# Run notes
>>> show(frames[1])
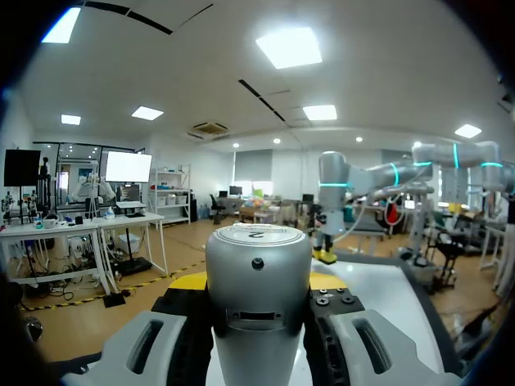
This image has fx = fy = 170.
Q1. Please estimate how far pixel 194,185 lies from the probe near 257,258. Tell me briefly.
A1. Somewhere around 5.71 metres.

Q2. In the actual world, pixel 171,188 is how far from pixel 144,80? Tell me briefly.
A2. Roughly 3.05 metres.

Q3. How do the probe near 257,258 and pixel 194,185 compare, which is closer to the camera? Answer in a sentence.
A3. The probe near 257,258 is in front.

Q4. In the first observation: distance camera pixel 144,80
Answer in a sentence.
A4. The camera is 1.72 metres from pixel 144,80.

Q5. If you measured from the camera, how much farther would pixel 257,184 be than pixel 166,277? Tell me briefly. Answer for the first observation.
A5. 4.02 metres farther.

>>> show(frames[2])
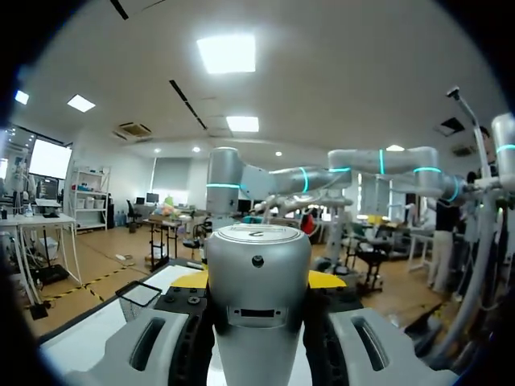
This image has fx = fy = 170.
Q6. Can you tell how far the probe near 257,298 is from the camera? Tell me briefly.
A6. 0.07 metres.

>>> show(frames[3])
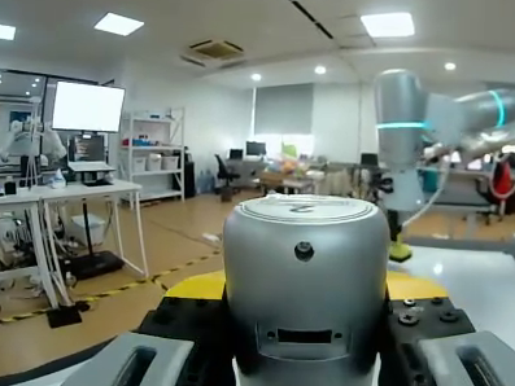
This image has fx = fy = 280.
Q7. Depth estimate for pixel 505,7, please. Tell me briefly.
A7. Estimated at 1.42 metres.

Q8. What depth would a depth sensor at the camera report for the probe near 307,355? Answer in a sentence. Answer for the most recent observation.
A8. I'd say 0.07 metres.

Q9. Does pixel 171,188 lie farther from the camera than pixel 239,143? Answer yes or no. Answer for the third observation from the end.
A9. No

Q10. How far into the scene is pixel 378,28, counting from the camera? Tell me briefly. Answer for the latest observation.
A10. Close to 2.73 metres.

